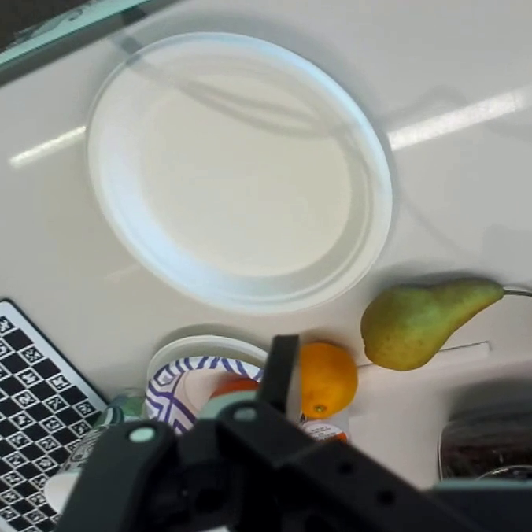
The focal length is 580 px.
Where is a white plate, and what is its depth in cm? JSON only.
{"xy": [239, 162], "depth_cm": 42.0}
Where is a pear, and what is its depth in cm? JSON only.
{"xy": [414, 313], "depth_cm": 43.7}
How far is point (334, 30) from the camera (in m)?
0.359
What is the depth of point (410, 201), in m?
0.426
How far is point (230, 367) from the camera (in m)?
0.511
